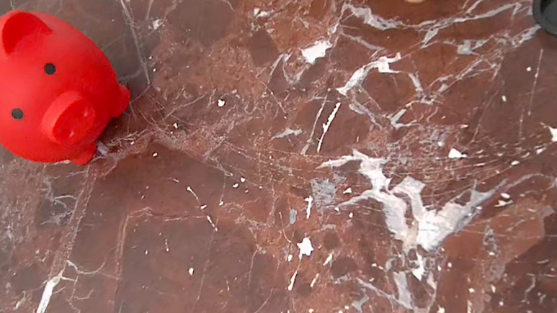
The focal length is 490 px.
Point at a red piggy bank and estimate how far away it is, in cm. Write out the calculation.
Position in the image: (37, 86)
Endpoints: (2, 144), (78, 31)
Size in pixels = sqrt((78 - 2)^2 + (144 - 31)^2) = 136 px
True size: about 9.4 cm
Distance = focal length * true size / size in pixels = 490 * 9.4 / 136 = 33.9 cm
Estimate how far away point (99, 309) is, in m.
0.344
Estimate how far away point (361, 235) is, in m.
0.266
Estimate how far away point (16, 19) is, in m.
0.331
